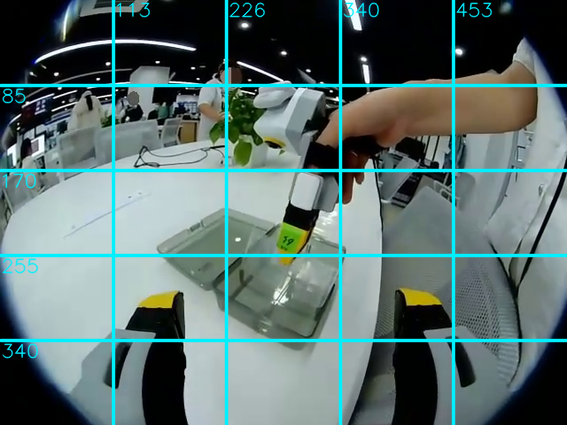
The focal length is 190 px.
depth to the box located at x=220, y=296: 16.9 centimeters
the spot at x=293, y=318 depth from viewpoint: 19.9 centimeters
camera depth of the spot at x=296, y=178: 16.0 centimeters
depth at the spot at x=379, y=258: 32.6 centimeters
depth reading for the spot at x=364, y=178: 87.1 centimeters
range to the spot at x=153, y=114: 263.9 centimeters
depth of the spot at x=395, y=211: 246.3 centimeters
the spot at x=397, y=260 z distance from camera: 29.6 centimeters
